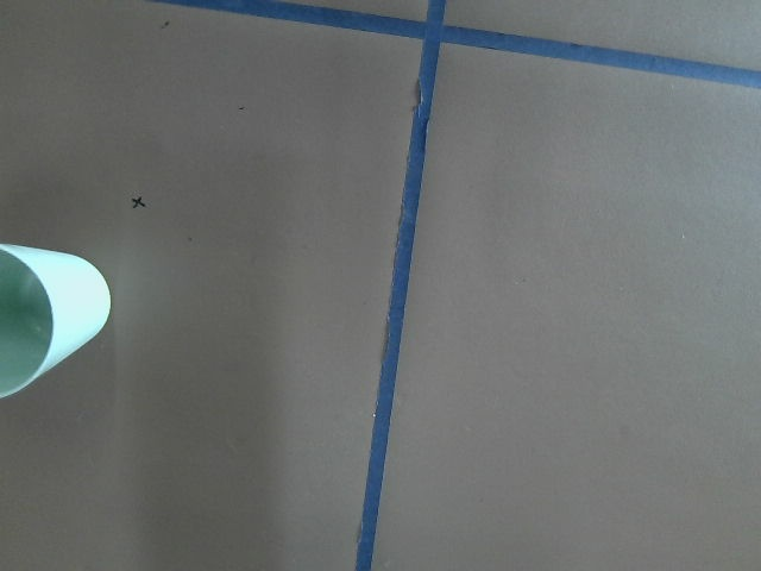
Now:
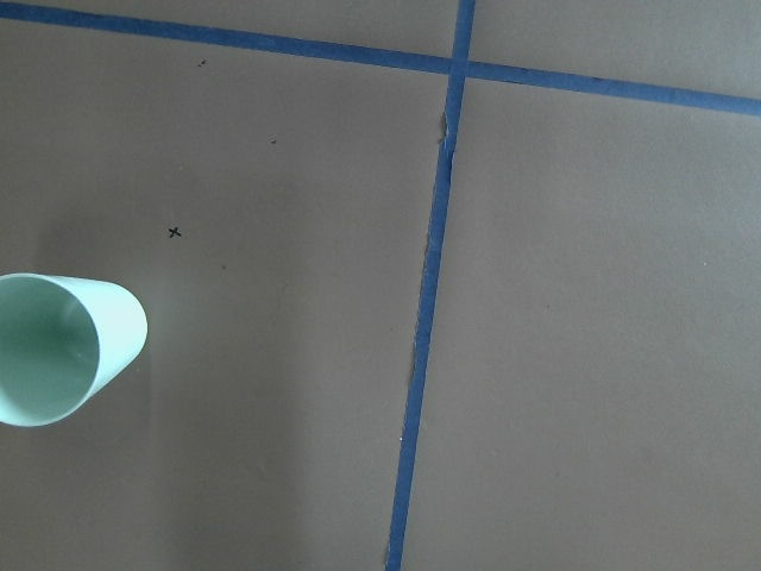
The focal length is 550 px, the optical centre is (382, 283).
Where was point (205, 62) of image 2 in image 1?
[168, 23]
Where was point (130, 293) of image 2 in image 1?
[92, 265]
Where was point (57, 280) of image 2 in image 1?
[12, 249]
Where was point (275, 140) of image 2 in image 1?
[242, 107]
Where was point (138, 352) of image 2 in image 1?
[101, 327]
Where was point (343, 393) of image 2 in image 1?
[314, 368]
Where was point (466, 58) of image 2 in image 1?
[441, 22]
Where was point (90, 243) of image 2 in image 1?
[50, 213]
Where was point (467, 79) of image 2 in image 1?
[443, 44]
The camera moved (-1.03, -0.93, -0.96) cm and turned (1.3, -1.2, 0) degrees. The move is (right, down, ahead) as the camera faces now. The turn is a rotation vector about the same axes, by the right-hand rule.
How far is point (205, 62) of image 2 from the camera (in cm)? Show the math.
Match in image 1: (168, 23)
Lens distortion: small
With the camera's turn undone = (168, 23) rotated by (-1.3, 1.2, 0) degrees = (183, 40)
Disparity in x = 183 - 205 = -22 px
Pixels from centre = 183 - 382 = -199 px
Depth = (focal length * move right - pixels from centre * move ahead) / disparity = (550 * (-1.03) - (-199) * (-0.96)) / (-22) = (-566.5 - 191.04) / (-22) = -757.54 / (-22) = 34.4 cm
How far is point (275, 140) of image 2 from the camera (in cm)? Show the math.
Match in image 1: (242, 107)
Lens distortion: small
With the camera's turn undone = (242, 107) rotated by (-1.3, 1.2, 0) degrees = (255, 122)
Disparity in x = 255 - 275 = -20 px
Pixels from centre = 255 - 382 = -127 px
Depth = (focal length * move right - pixels from centre * move ahead) / disparity = (550 * (-1.03) - (-127) * (-0.96)) / (-20) = (-566.5 - 121.92) / (-20) = -688.42 / (-20) = 34.4 cm
